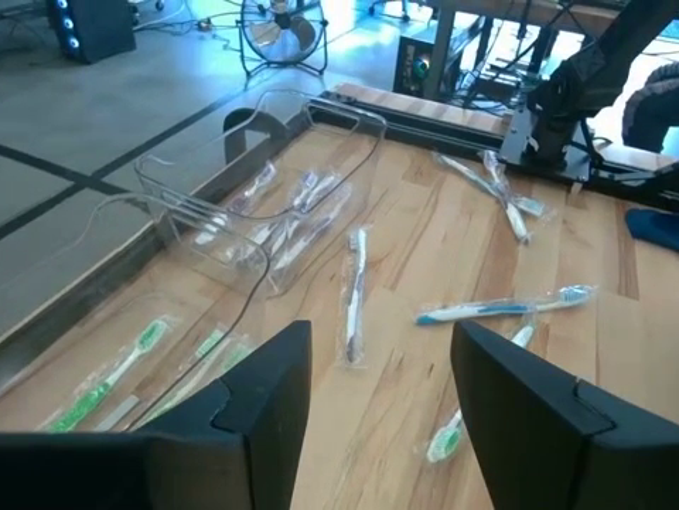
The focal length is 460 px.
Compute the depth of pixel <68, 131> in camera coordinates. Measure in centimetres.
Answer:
258.9 centimetres
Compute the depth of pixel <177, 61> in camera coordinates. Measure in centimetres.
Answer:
352.5 centimetres
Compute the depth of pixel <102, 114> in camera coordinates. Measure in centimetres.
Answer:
277.3 centimetres
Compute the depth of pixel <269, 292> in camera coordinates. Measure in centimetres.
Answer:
46.1 centimetres
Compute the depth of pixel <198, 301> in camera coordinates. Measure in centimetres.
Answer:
44.6 centimetres
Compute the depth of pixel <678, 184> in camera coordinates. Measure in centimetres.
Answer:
60.3 centimetres
